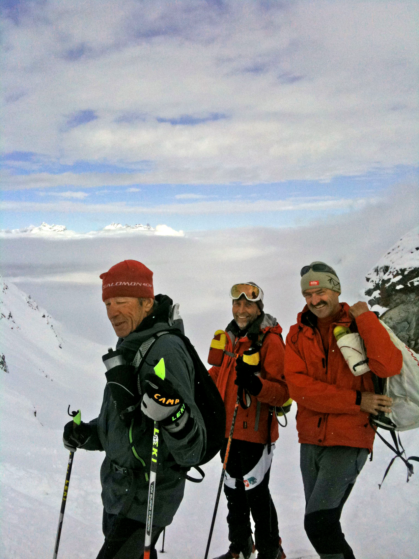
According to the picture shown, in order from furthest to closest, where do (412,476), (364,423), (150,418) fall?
(412,476)
(364,423)
(150,418)

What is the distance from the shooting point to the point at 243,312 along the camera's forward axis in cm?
486

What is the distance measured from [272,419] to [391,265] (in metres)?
7.38

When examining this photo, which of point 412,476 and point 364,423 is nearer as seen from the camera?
point 364,423

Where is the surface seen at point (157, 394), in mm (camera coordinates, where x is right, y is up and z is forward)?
(-277, -612, 2342)

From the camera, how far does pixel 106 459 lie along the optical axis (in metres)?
2.97

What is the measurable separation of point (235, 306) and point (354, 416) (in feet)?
5.73

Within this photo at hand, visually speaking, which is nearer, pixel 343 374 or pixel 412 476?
pixel 343 374

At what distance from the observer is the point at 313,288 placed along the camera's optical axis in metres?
3.98

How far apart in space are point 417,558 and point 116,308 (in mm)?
4337

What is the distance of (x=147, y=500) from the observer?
2710 mm

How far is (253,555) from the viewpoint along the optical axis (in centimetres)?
462

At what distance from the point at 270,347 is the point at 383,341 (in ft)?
4.61

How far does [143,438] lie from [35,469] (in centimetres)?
396

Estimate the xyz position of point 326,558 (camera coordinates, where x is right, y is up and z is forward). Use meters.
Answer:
(0.92, -2.18, 3.44)

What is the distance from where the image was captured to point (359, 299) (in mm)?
11320

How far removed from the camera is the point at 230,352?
4843mm

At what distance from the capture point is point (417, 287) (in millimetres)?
9687

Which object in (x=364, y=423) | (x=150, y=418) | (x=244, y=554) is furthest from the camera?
(x=244, y=554)

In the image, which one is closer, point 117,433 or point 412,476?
point 117,433

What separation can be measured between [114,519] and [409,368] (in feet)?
8.17

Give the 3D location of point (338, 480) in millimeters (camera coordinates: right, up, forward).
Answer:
(1030, -1605, 3519)

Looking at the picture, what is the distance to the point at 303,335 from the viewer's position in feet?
13.2
